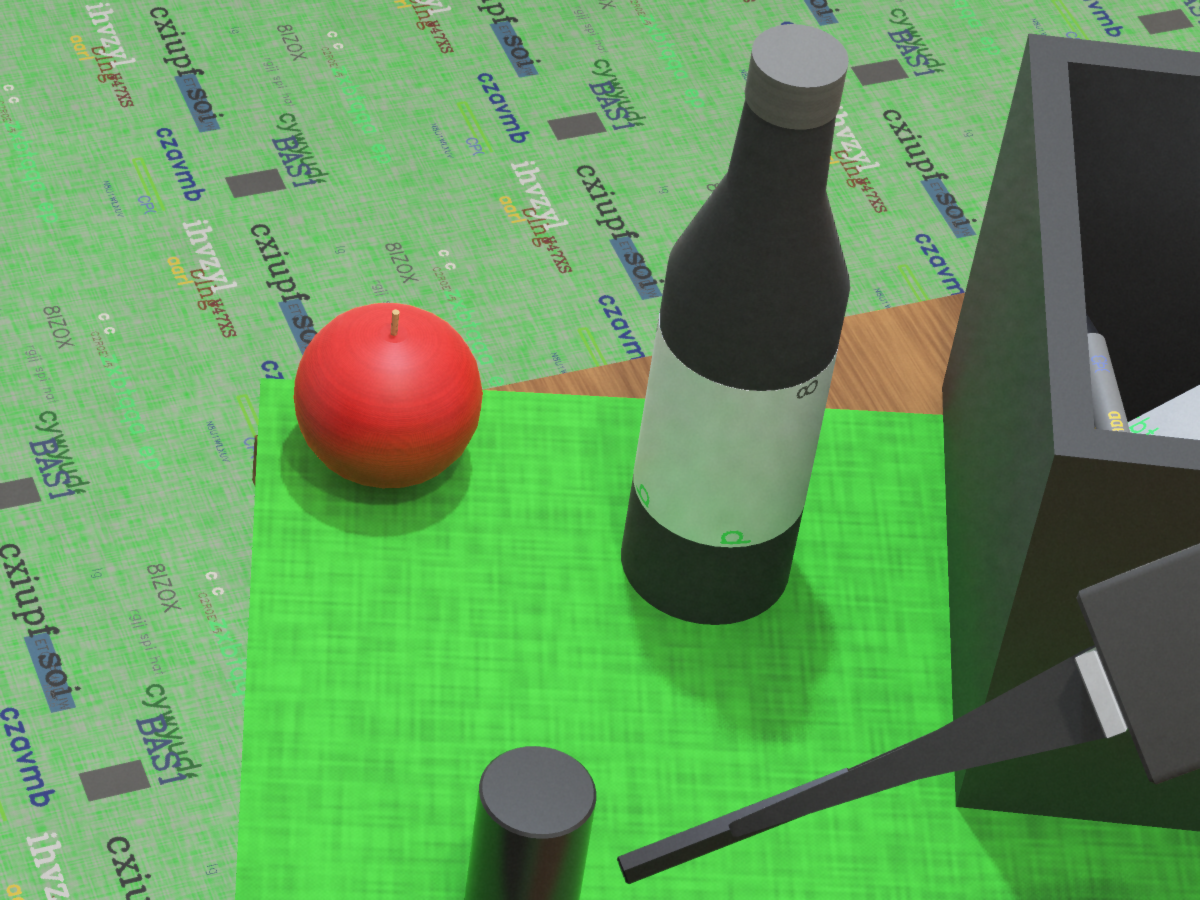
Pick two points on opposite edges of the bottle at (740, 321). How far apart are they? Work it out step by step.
Physical size: about 5.9 cm
Edge pixels: (661, 306), (838, 341)
Size in the image = sqrt((838 - 661)^2 + (341 - 306)^2) = 180 px
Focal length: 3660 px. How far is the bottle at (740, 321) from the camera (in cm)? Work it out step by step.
Depth = focal length * physical size / size in the image = 3660 * 5.9 / 180 = 120.0 cm
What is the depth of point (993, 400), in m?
1.234
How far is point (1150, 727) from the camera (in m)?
0.923
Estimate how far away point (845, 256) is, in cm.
278.1
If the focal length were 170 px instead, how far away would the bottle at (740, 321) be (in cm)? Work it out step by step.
Depth = focal length * physical size / size in the image = 170 * 5.9 / 180 = 5.6 cm
